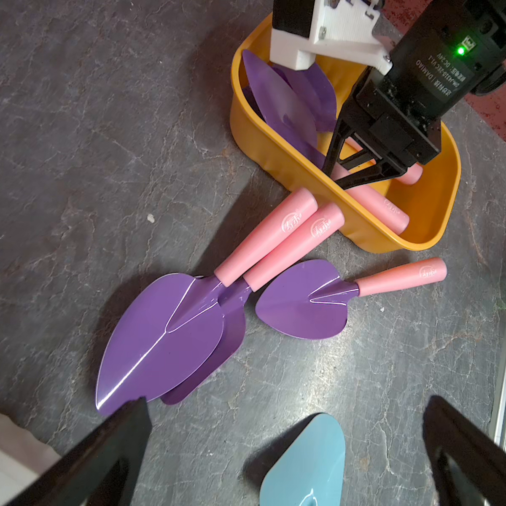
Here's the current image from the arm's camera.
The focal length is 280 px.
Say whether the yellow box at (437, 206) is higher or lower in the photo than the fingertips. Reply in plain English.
In the photo, the yellow box at (437, 206) appears higher than the fingertips.

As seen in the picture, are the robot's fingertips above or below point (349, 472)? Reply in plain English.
The robot's fingertips appear above point (349, 472) in the picture.

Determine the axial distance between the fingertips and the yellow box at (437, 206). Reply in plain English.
Moving straight along its axis, the tool tip reaches the level of the yellow box at (437, 206) after 8.9 inches.

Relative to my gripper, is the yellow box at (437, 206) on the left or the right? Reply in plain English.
To center on the yellow box at (437, 206), the arm must translate right.

